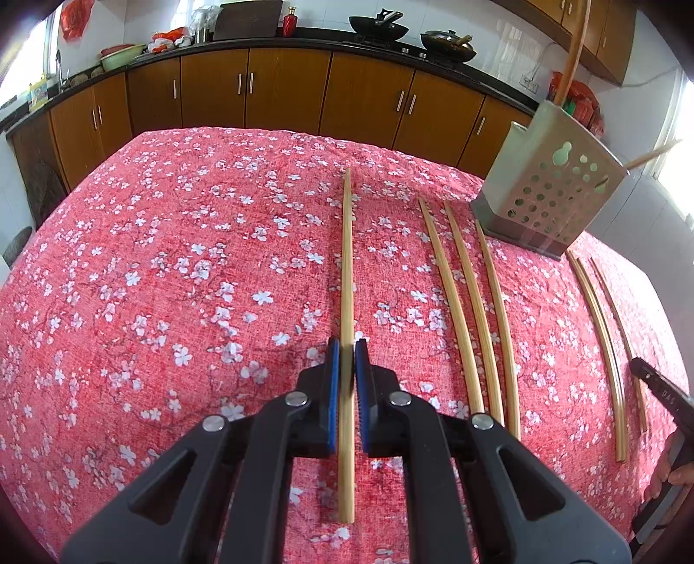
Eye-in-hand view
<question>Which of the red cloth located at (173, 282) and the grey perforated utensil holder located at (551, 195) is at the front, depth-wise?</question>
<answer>red cloth</answer>
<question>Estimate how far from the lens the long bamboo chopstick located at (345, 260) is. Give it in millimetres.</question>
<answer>170</answer>
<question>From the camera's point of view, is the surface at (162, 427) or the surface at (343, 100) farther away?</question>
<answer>surface at (343, 100)</answer>
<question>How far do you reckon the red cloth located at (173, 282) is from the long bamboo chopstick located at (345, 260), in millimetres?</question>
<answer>110</answer>
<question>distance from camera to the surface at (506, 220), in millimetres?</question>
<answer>218</answer>
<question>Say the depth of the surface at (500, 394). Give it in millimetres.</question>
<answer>125</answer>
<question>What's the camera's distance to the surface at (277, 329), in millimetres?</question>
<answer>133</answer>
